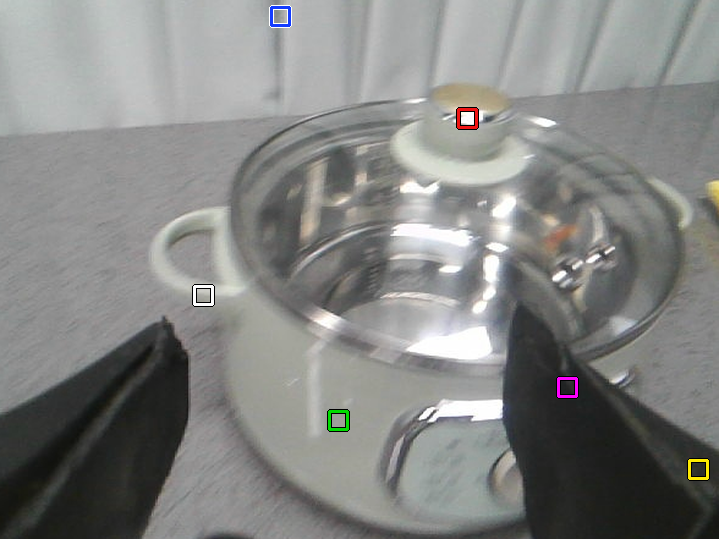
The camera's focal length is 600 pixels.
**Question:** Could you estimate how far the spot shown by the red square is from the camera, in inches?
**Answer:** 11.0in

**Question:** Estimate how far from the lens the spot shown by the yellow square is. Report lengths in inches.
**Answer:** 2.8in

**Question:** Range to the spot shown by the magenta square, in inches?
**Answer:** 3.7in

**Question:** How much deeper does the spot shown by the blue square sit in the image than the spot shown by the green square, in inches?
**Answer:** 13.8in

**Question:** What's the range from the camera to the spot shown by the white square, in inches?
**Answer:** 11.2in

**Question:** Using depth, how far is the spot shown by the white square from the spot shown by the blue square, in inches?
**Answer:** 17.1in

